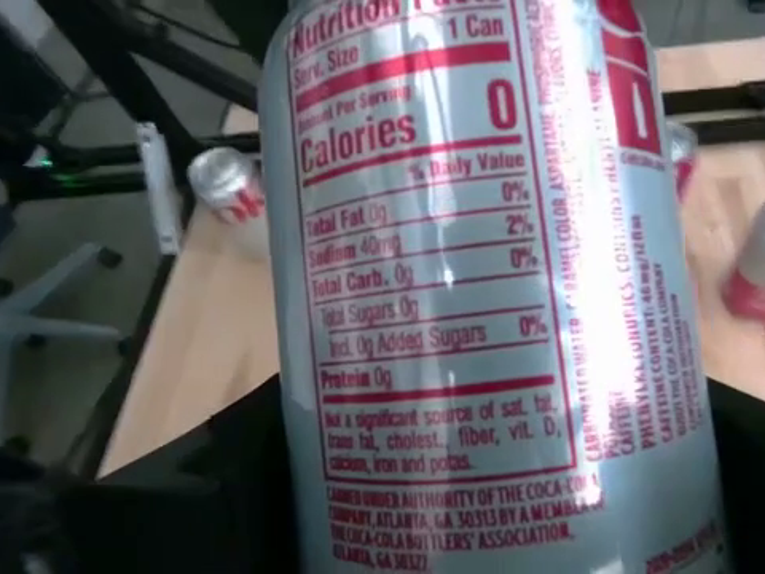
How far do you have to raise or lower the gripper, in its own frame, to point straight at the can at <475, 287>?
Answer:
0.033 meters up.
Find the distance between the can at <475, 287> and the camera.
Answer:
0.064 meters.
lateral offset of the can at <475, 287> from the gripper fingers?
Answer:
0.008 meters left.
